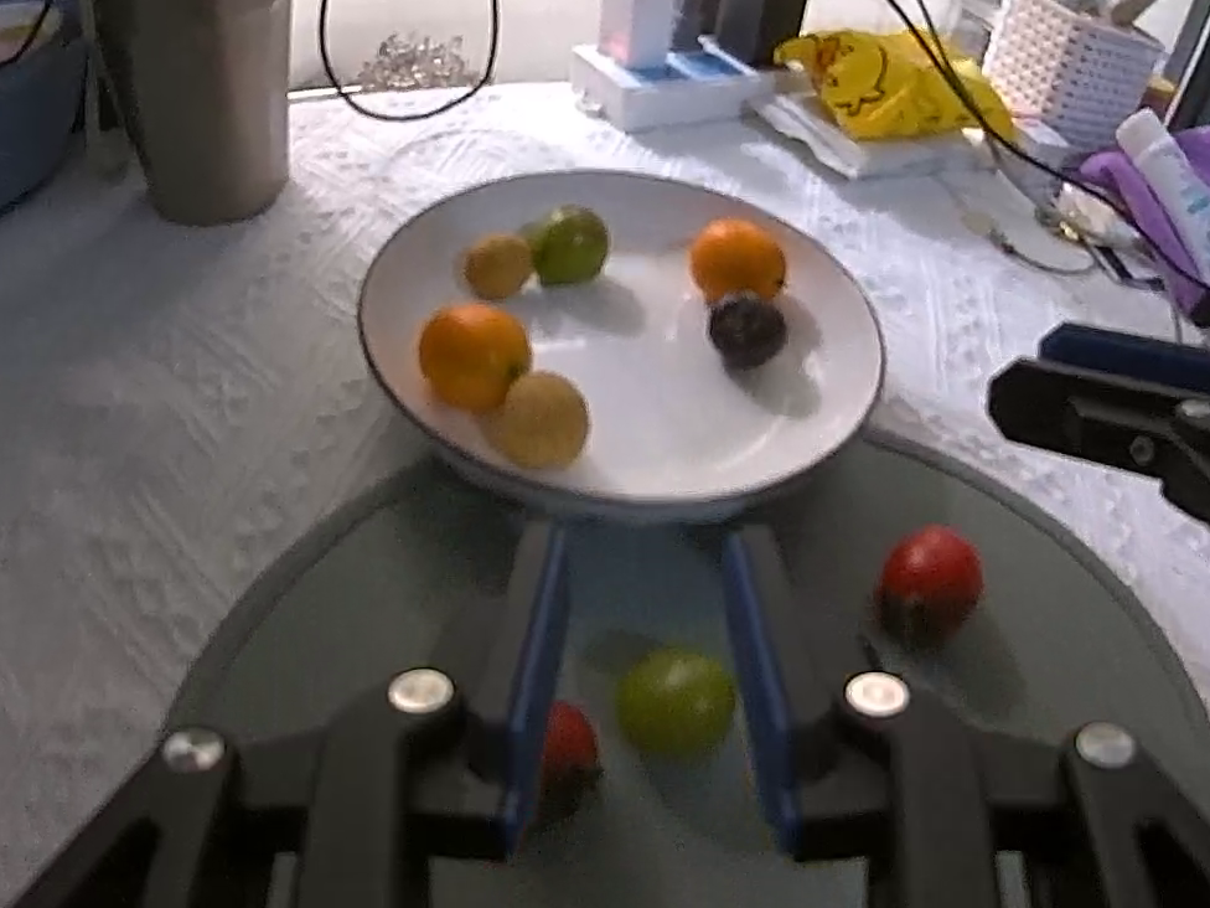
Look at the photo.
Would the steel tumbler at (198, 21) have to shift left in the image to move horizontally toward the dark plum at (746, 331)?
no
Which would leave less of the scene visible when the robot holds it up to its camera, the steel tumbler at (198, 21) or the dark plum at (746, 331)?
the steel tumbler
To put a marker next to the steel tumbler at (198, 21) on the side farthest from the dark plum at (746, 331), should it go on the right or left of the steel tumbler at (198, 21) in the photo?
left
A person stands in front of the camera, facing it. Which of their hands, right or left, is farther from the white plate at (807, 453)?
right
